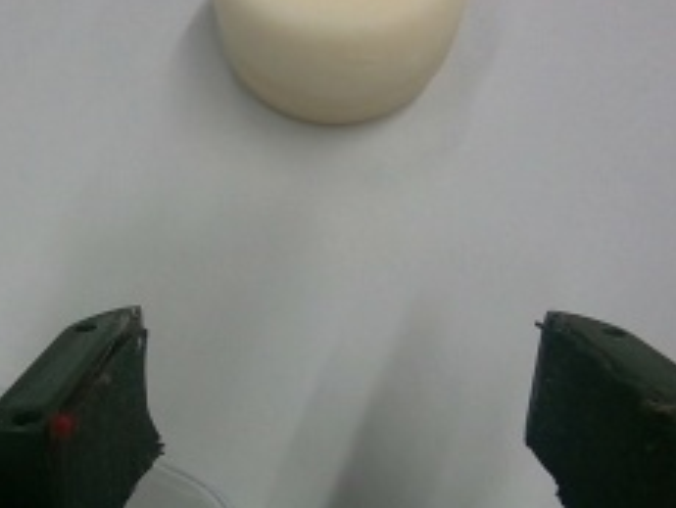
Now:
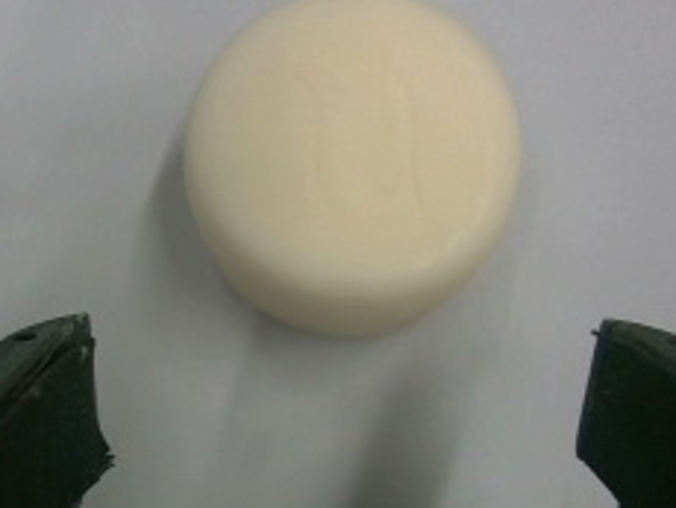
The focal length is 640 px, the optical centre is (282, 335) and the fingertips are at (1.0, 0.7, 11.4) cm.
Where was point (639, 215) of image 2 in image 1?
[583, 57]
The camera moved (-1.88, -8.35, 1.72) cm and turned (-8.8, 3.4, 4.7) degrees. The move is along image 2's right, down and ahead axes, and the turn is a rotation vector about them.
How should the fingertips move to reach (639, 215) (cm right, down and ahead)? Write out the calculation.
In image 1: (583, 57)
Lens distortion: small
Corrected for the turn = (583, 57) rotated by (8.8, -3.4, -4.7) degrees = (532, -84)
Shift in y = -84 - 215 = -299 px
Pixels from centre = -84 - 335 = -419 px
Depth = (focal length × move down - pixels from centre × move ahead) / shift = (640 × (-8.35) - (-419) × 1.72) / (-299) = (-5344 - (-720.68)) / (-299) = -4623.32 / (-299) = 15.5 cm
Right of the camera = (x - centre x) × depth / focal length = (639 - 282) × 15.5 / 640 = 8.6 cm
Down from the camera = (y - centre y) × depth / focal length = (215 - 335) × 15.5 / 640 = -2.9 cm
Offset = (right, down, depth) - fingertips = (8.6, -2.9, 15.5) - (1.0, 0.7, 11.4) = (7.6, -3.6, 4.1) cm
Is that point where the fingertips would close? no
